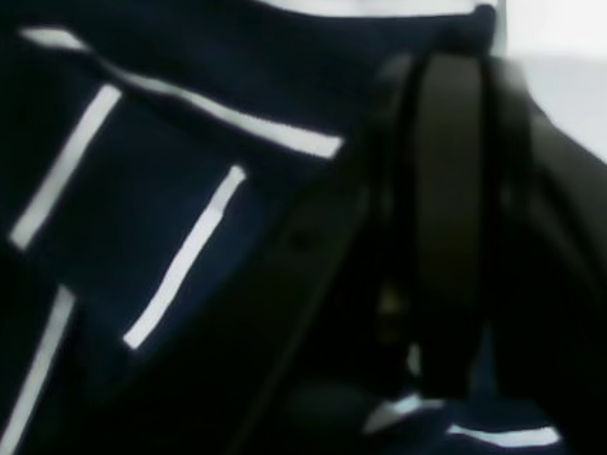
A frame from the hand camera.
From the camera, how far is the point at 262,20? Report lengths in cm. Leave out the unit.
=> 14.0
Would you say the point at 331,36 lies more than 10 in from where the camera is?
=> no
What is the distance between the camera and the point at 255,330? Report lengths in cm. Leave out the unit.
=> 7.3
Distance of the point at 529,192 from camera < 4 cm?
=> no
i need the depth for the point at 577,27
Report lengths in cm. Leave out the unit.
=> 14.6
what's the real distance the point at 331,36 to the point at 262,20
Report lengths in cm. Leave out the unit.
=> 1.3
